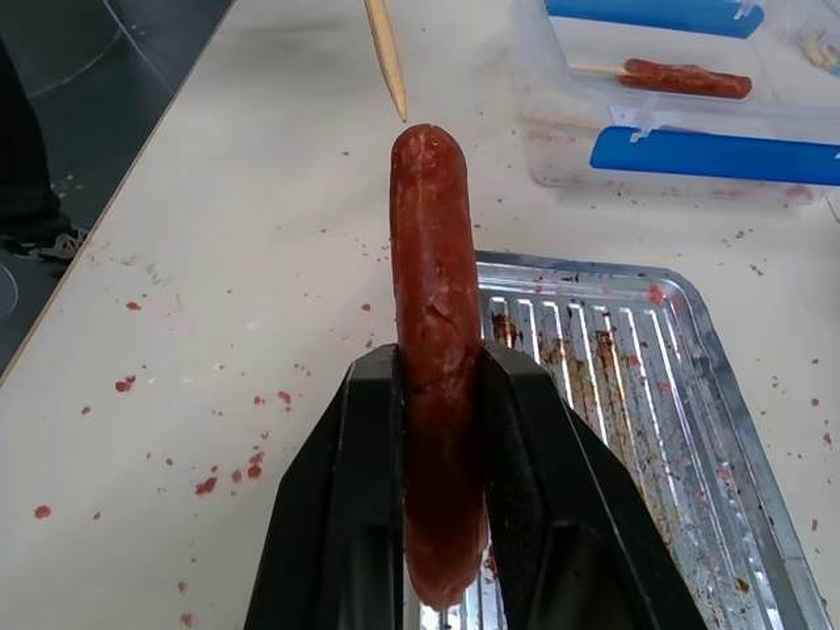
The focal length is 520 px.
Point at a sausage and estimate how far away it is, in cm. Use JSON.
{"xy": [433, 256], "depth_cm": 9.3}
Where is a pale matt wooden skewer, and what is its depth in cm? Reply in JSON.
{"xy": [383, 45], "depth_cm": 15.2}
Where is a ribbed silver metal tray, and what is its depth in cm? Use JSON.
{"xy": [625, 340], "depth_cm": 23.4}
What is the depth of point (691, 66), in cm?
36.1
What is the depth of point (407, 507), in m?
0.09
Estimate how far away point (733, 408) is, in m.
0.22
